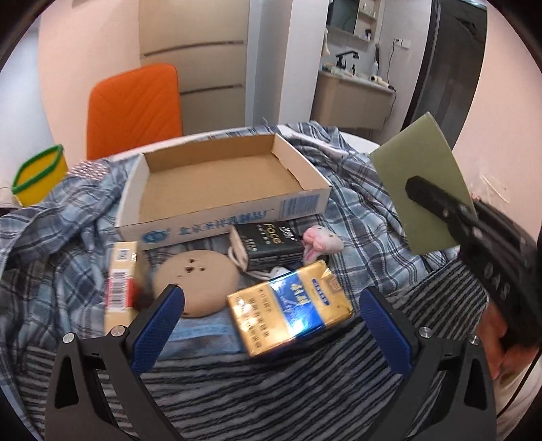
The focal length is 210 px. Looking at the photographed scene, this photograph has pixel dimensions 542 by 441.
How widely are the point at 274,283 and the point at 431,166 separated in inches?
5.81

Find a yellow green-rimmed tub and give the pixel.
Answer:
(39, 176)

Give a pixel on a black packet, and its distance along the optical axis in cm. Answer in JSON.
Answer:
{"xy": [268, 244], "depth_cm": 19.4}

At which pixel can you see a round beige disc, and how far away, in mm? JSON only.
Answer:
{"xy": [196, 282], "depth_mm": 167}

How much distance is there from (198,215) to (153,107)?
50.0 cm

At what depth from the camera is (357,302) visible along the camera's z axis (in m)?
0.19

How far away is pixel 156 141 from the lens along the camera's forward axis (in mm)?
514

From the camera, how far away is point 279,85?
3.467ft

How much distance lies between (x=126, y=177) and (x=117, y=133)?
35.2 cm

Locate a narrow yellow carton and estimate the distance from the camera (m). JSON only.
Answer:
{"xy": [120, 282], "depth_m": 0.125}

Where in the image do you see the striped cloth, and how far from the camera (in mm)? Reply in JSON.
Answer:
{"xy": [271, 390], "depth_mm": 111}

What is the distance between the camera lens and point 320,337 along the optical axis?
160 millimetres

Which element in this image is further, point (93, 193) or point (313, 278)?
point (93, 193)

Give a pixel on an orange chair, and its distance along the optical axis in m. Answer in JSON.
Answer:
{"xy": [136, 105], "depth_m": 0.442}

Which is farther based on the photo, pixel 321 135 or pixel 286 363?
pixel 321 135

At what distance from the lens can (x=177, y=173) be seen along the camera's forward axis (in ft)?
1.01

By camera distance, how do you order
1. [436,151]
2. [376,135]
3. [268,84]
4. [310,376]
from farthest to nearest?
[376,135] > [268,84] > [310,376] > [436,151]

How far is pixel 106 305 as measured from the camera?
0.11 m

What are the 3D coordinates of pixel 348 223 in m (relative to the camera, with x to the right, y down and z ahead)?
(0.103, -0.004, 0.264)

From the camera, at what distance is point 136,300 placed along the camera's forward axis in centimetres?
12.9

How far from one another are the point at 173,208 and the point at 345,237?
0.735ft

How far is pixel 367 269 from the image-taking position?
0.22 meters

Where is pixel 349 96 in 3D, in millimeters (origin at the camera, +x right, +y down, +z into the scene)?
(565, -929, 1200)
